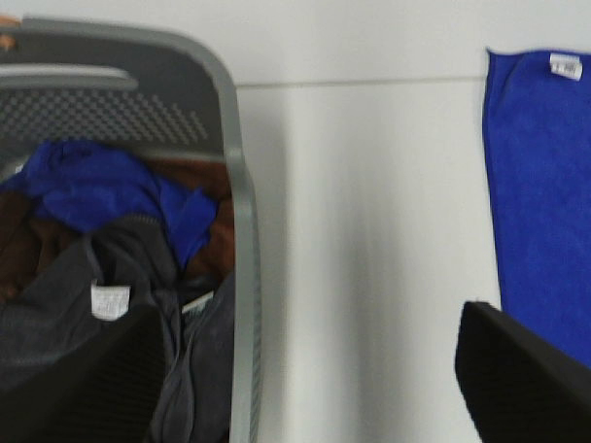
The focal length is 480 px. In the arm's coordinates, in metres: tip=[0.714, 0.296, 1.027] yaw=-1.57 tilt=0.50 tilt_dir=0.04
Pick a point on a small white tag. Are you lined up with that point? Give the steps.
Small white tag: pixel (195, 306)
Going straight down, the gripper lands at: (308, 295)
Offset right in the image ≈ -0.082 m
Offset up in the image ≈ -0.007 m
Image right, in the arm's axes = (cos(yaw), sin(yaw)) = (cos(-1.57), sin(-1.57)) = (0.001, -1.000)
Image up, in the arm's axes = (-sin(yaw), cos(yaw)) = (1.000, 0.001)
Move = offset right · image right + offset up · image up = -0.082 · (0.001, -1.000) + (-0.007) · (1.000, 0.001) = (-0.007, 0.082) m
Goal = tip + move = (0.714, 0.296) + (-0.007, 0.082) = (0.707, 0.378) m
Distance to move = √((-0.007)² + 0.082²) = 0.082 m
Lined up (within 0.02 m)? 0.082 ≥ 0.02, so no
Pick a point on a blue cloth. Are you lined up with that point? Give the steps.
Blue cloth: pixel (83, 184)
Going straight down, the gripper lands at: (308, 295)
Offset right in the image ≈ -0.166 m
Offset up in the image ≈ 0.081 m
Image right, in the arm's axes = (cos(yaw), sin(yaw)) = (cos(-1.57), sin(-1.57)) = (0.001, -1.000)
Image up, in the arm's axes = (-sin(yaw), cos(yaw)) = (1.000, 0.001)
Move = offset right · image right + offset up · image up = -0.166 · (0.001, -1.000) + 0.081 · (1.000, 0.001) = (0.081, 0.166) m
Goal = tip + move = (0.714, 0.296) + (0.081, 0.166) = (0.795, 0.462) m
Distance to move = √(0.081² + 0.166²) = 0.185 m
Lined up (within 0.02 m)? 0.185 ≥ 0.02, so no
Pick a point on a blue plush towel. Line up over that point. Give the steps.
Blue plush towel: pixel (551, 125)
Going straight down, the gripper lands at: (308, 295)
Offset right in the image ≈ 0.219 m
Offset up in the image ≈ 0.156 m
Image right, in the arm's axes = (cos(yaw), sin(yaw)) = (cos(-1.57), sin(-1.57)) = (0.001, -1.000)
Image up, in the arm's axes = (-sin(yaw), cos(yaw)) = (1.000, 0.001)
Move = offset right · image right + offset up · image up = 0.219 · (0.001, -1.000) + 0.156 · (1.000, 0.001) = (0.156, -0.219) m
Goal = tip + move = (0.714, 0.296) + (0.156, -0.219) = (0.870, 0.077) m
Distance to move = √(0.156² + (-0.219)²) = 0.269 m
Lined up to begin with (within 0.02 m)? 0.269 ≥ 0.02, so no
